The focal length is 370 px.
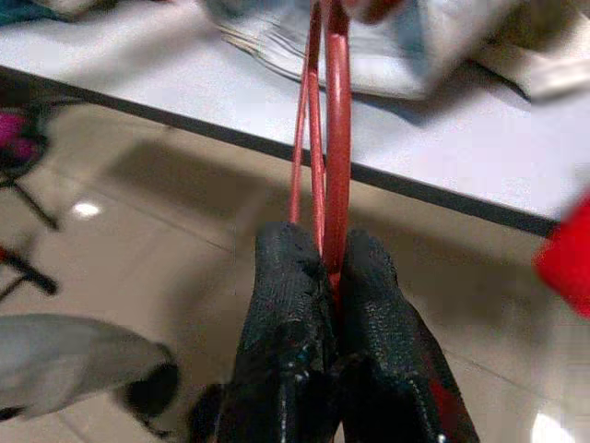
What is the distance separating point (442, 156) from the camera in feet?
0.773

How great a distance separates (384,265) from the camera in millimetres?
76

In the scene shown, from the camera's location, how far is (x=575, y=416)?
2.382ft

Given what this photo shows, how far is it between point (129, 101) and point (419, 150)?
0.845ft

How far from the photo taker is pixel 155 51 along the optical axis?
1.261ft

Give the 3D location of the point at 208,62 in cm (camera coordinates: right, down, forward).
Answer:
(-8.2, -15.3, 35.2)

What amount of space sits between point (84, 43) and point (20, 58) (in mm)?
72

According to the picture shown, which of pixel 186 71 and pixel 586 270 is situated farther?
pixel 186 71

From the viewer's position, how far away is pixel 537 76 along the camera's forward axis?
0.247m

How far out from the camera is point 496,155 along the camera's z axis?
23.0 cm

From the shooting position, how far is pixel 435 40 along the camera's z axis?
0.665 feet

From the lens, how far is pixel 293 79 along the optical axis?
31.2 centimetres

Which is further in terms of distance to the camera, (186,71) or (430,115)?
(186,71)

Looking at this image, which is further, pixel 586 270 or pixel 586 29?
pixel 586 29

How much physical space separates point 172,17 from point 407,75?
1.076ft

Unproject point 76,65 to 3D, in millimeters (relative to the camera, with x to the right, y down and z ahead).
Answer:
(-234, -170, 395)

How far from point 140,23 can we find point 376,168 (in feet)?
1.191
